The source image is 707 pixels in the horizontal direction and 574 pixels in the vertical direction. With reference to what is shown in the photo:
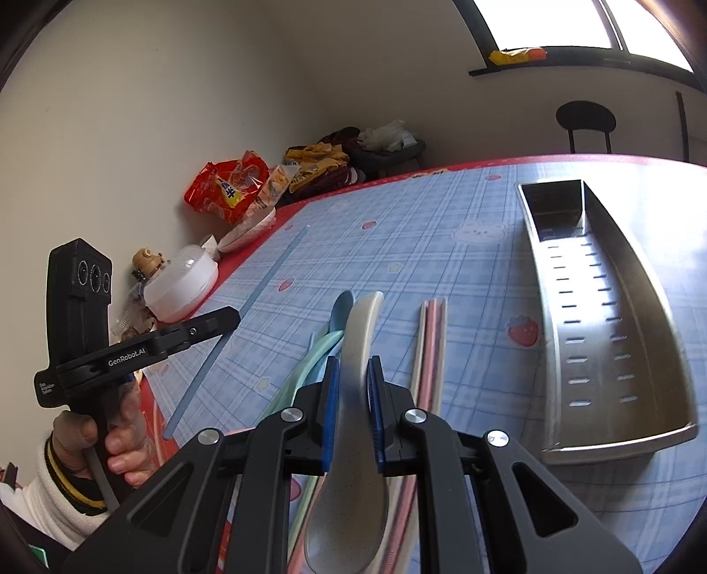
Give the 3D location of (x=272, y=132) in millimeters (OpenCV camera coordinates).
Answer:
(-340, -696, 989)

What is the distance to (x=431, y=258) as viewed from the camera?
290mm

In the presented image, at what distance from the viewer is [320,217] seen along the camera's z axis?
57.9 cm

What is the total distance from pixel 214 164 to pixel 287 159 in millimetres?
350

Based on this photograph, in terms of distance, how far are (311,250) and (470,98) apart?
1008mm

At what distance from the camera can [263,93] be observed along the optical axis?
0.92m

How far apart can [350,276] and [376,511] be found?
276 millimetres

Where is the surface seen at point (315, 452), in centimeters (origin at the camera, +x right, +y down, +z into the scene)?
(-1.0, 4.6, 6.8)

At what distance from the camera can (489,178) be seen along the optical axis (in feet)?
1.24

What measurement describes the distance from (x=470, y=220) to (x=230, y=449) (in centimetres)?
33.8

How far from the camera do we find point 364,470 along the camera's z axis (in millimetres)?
91

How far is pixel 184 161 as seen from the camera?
72.8 centimetres

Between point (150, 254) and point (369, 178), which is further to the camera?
point (369, 178)

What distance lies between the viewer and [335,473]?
0.297 feet

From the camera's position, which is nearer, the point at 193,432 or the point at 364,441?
the point at 364,441

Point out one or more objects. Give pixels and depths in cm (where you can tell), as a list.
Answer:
- white lidded container (181,282): 48.9 cm
- white spoon (347,516): 8.4 cm
- steel utensil tray (618,435)
- blue chopstick (265,282): 43.8 cm
- pink chopsticks (431,344): 20.1 cm

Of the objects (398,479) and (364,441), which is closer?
(364,441)

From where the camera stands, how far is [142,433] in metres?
0.15
